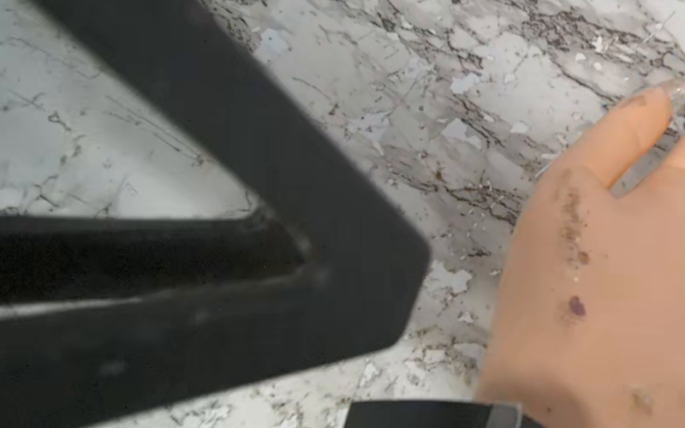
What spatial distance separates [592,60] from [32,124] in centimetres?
22.2

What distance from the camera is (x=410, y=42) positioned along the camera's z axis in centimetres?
25.8

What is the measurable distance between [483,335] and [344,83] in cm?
11.7

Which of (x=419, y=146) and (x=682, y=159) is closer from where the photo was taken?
(x=682, y=159)

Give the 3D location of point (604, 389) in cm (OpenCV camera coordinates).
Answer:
(6.1, 3.9, 12.4)

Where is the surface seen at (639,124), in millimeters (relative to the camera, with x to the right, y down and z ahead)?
(95, -28, 168)

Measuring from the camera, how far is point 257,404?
0.19 metres

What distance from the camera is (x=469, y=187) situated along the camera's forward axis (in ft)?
0.71

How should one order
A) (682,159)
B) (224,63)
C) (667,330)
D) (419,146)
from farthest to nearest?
(419,146) > (682,159) > (667,330) > (224,63)

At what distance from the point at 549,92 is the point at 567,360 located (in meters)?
0.14

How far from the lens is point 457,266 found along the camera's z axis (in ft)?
0.67

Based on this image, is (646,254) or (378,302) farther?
(646,254)

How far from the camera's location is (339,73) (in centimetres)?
25.5

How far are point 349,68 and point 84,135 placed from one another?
100mm

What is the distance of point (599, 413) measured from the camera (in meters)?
0.12

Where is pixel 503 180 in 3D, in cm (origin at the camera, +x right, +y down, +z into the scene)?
(6.2, -1.3, 21.6)

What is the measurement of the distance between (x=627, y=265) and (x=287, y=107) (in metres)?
0.11

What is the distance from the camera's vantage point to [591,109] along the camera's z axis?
8.86 inches

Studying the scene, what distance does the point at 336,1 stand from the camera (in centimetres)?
27.7

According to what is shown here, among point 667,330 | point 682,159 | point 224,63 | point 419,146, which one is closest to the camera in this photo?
point 224,63

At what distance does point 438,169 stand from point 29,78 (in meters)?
0.16

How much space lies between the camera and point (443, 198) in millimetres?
217
